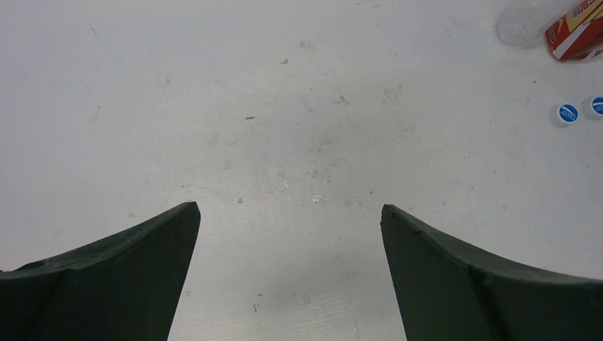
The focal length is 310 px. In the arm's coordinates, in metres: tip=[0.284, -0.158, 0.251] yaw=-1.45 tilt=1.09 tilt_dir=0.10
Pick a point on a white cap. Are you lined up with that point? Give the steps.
White cap: at (564, 113)
Going straight down, the gripper lands at: (290, 227)
Error right in the picture ≈ 0.360 m
Error up in the picture ≈ 0.149 m
Picture right, in the arm's axes = (cos(yaw), sin(yaw)) = (cos(-1.45), sin(-1.45)) = (0.121, -0.993)
Picture up, in the arm's axes = (-sin(yaw), cos(yaw)) = (0.993, 0.121)
Move = error right × picture right + error up × picture up = 0.360 × (0.121, -0.993) + 0.149 × (0.993, 0.121) = (0.192, -0.339) m
Goal = tip + move = (0.284, -0.158) + (0.192, -0.339) = (0.476, -0.497) m
Length of the move = √(0.192² + (-0.339)²) = 0.390 m
Lined up (within 0.02 m)? 0.390 ≥ 0.02, so no
